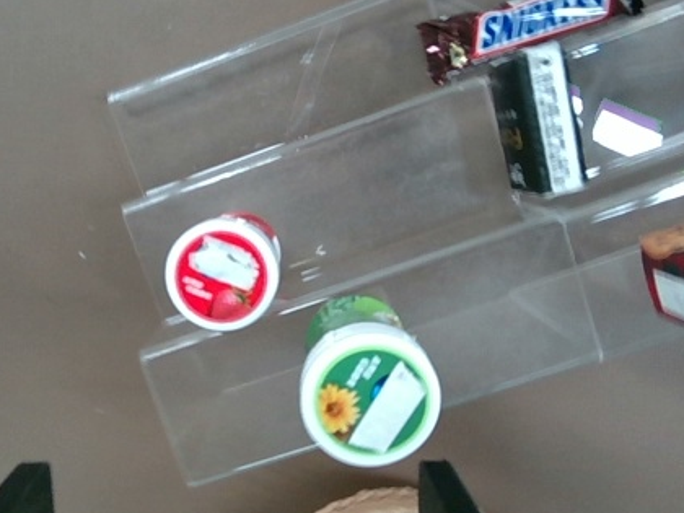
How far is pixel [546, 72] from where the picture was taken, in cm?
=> 32.6 centimeters, roughly.
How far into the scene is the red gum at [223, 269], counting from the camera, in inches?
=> Looks like 11.8 inches.
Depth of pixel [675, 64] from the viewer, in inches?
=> Somewhere near 18.0 inches.
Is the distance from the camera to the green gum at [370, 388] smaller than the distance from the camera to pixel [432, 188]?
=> Yes.
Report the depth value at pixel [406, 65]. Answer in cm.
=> 45.9 centimeters.
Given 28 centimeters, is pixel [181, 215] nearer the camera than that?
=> No.
